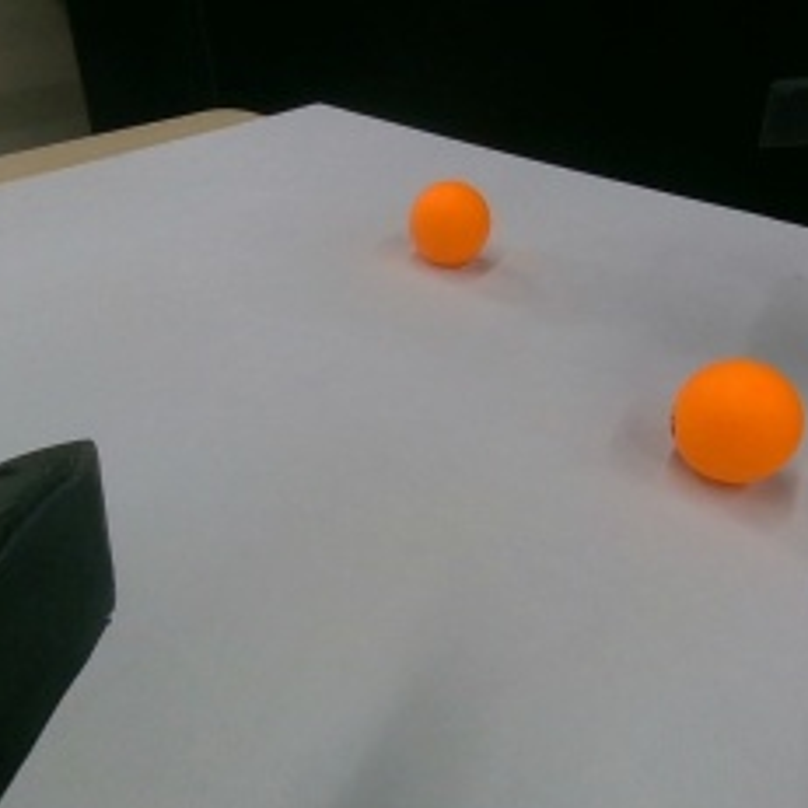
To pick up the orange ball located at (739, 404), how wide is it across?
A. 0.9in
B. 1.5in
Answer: B
